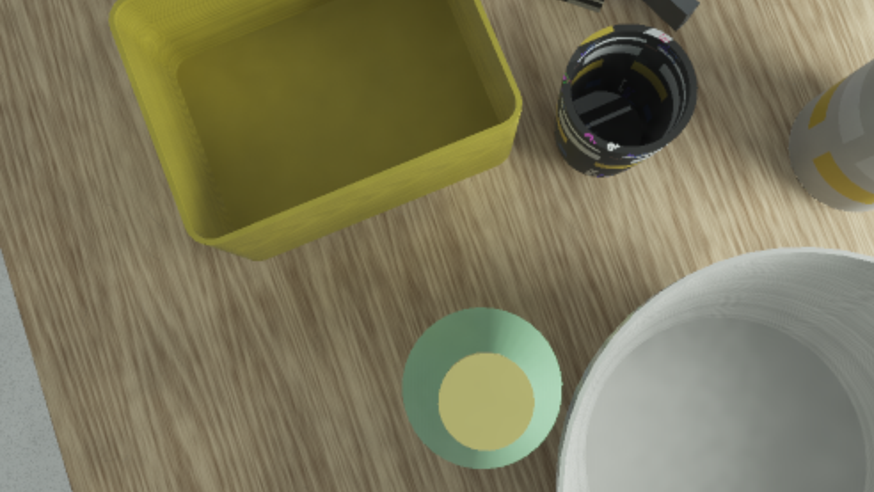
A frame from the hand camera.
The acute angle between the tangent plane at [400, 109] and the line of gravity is 90 degrees.
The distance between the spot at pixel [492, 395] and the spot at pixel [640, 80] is 10 in.
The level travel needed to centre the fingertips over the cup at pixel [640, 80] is 7 in.
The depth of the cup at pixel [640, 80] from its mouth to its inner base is 3 in.
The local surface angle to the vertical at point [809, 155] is 0 degrees.
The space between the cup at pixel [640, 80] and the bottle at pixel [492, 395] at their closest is 4 in.
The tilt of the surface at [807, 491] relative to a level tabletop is 0 degrees.
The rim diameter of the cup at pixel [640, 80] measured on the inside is 2 in.
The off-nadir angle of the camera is 7 degrees.
